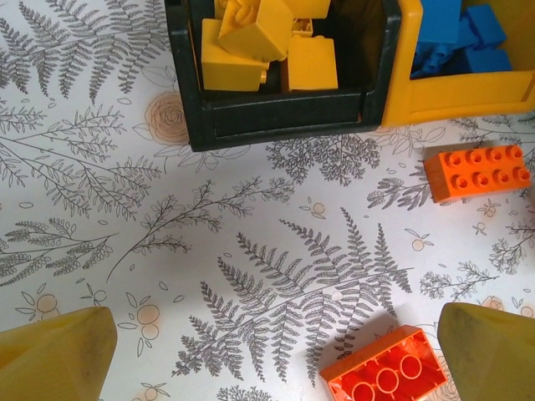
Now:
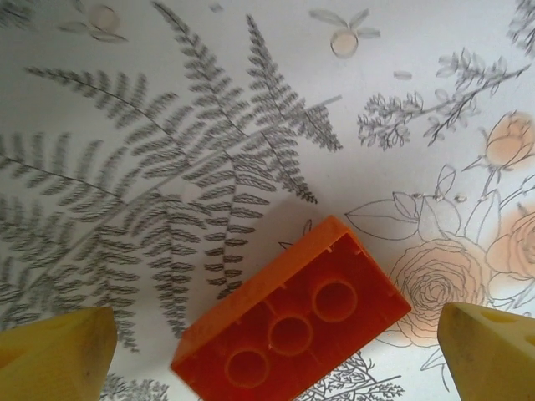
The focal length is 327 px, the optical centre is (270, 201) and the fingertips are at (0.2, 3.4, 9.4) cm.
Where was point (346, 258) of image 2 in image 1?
[418, 345]
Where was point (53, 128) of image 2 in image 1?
[281, 247]
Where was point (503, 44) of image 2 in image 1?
[487, 263]
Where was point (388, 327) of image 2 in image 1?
[435, 389]
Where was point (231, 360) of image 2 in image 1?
[356, 388]
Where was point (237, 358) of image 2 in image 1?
[358, 387]
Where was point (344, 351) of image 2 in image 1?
[413, 397]
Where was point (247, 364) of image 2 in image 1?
[363, 392]
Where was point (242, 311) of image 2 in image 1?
[362, 362]
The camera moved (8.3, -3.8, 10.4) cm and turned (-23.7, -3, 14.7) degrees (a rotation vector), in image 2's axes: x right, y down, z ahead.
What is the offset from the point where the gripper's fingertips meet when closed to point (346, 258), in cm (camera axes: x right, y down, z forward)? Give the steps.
Same point in image 1: (418, 345)
Lens distortion: small
Corrected for the turn = (418, 345) rotated by (23.7, 3, -14.7) degrees = (442, 163)
Parallax in x = 442 - 346 = 96 px
Pixels from centre = 442 - 270 = 172 px
Depth = (focal length * move right - pixels from centre * move ahead) / parallax = (327 * 8.3 - 172 * 10.4) / 96 = (2714.1 - 1788.8) / 96 = 925.3 / 96 = 9.6 cm
Right of the camera = (x - centre x) * depth / focal length = (346 - 270) * 9.6 / 327 = 2.2 cm
Down from the camera = (y - centre y) * depth / focal length = (258 - 201) * 9.6 / 327 = 1.7 cm
From the fingertips = (right, down, depth) - fingertips = (2.2, 1.7, 9.6) - (0.2, 3.4, 9.4) = (2.0, -1.7, 0.2) cm
Between the fingers? maybe
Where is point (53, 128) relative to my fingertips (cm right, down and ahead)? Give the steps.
Same point in image 1: (281, 247)
Lens distortion: small
Corrected for the turn = (281, 247) rotated by (23.7, 3, -14.7) degrees = (293, 104)
Parallax in x = 293 - 53 = 240 px
Pixels from centre = 293 - 270 = 23 px
Depth = (focal length * move right - pixels from centre * move ahead) / parallax = (327 * 8.3 - 23 * 10.4) / 240 = (2714.1 - 239.2) / 240 = 2474.9 / 240 = 10.3 cm
Right of the camera = (x - centre x) * depth / focal length = (53 - 270) * 10.3 / 327 = -6.8 cm
Down from the camera = (y - centre y) * depth / focal length = (128 - 201) * 10.3 / 327 = -2.3 cm
From the fingertips = (right, down, depth) - fingertips = (-6.8, -2.3, 10.3) - (0.2, 3.4, 9.4) = (-7.0, -5.7, 0.9) cm
Between the fingers? no
